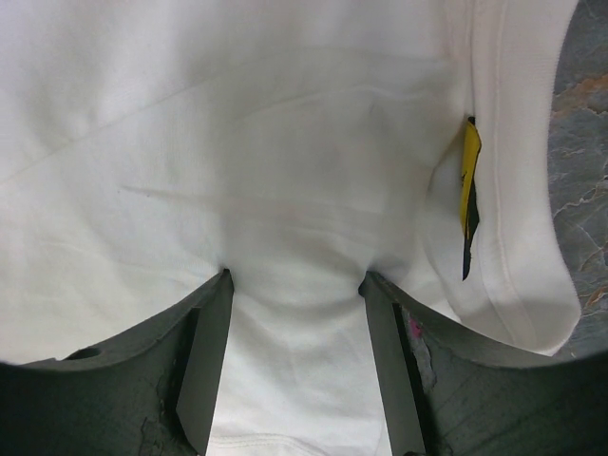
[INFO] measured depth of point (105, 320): 155 millimeters
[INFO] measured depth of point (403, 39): 110 millimeters
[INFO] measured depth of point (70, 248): 137 millimeters
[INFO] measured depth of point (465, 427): 62 millimeters
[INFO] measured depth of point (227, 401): 175 millimeters
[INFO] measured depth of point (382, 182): 134 millimeters
